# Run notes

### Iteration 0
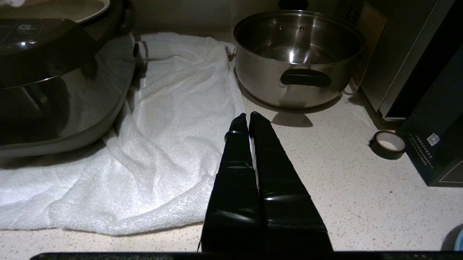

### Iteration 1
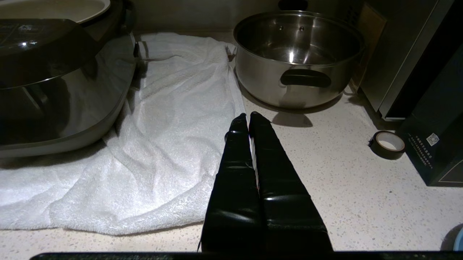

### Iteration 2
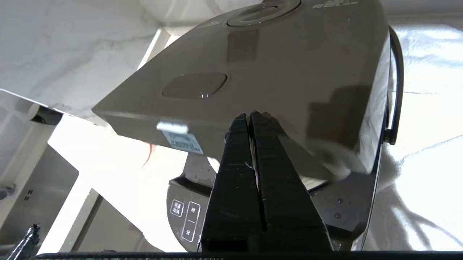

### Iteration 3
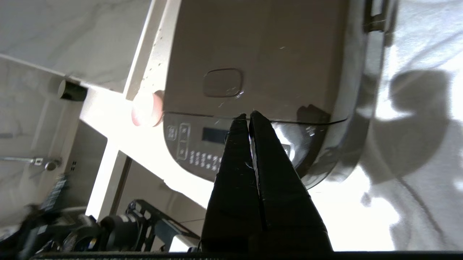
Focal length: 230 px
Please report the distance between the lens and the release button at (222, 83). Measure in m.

0.268

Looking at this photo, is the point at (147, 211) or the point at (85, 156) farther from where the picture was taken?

point at (85, 156)

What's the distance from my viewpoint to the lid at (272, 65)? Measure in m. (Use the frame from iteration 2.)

0.200

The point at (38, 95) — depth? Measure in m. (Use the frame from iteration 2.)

0.597

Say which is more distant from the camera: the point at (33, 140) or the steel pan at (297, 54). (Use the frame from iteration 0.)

steel pan at (297, 54)

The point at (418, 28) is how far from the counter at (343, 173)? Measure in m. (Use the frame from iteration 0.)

0.221

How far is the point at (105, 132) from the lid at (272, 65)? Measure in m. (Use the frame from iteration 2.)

0.748

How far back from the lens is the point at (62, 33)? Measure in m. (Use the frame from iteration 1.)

0.272

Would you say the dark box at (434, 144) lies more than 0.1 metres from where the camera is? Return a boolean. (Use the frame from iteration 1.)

True

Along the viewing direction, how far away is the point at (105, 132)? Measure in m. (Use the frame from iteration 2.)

0.786

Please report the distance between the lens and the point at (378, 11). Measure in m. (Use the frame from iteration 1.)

0.403

